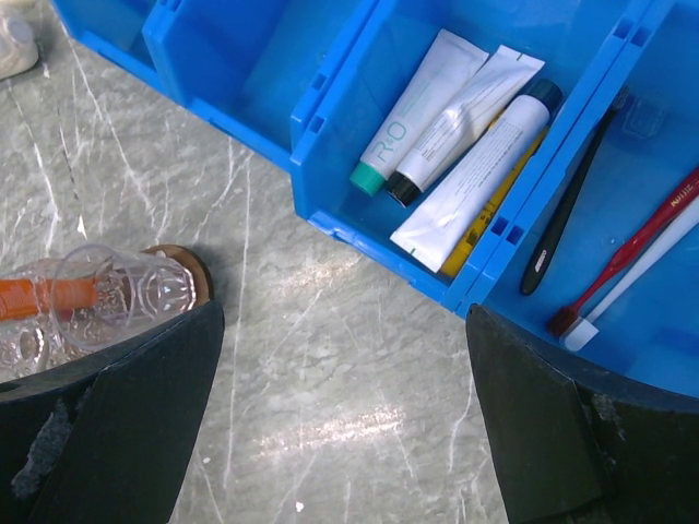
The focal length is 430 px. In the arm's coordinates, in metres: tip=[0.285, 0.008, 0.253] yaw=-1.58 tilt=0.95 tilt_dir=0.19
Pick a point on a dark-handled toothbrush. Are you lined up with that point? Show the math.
Dark-handled toothbrush: pixel (540, 261)
Going straight down, the gripper lands at: (420, 294)
Error right in the picture ≈ 0.093 m
Error up in the picture ≈ 0.026 m
Picture right, in the arm's axes = (cos(yaw), sin(yaw)) = (cos(-1.58), sin(-1.58)) = (-0.009, -1.000)
Picture up, in the arm's axes = (-sin(yaw), cos(yaw)) = (1.000, -0.009)
Move = error right * picture right + error up * picture up = 0.093 * (-0.009, -1.000) + 0.026 * (1.000, -0.009) = (0.025, -0.093) m
New position = tip + move = (0.285, 0.008) + (0.025, -0.093) = (0.310, -0.085) m
Distance to move = sqrt(0.025^2 + (-0.093)^2) = 0.096 m
Lined up (within 0.02 m)? 0.096 >= 0.02, so no
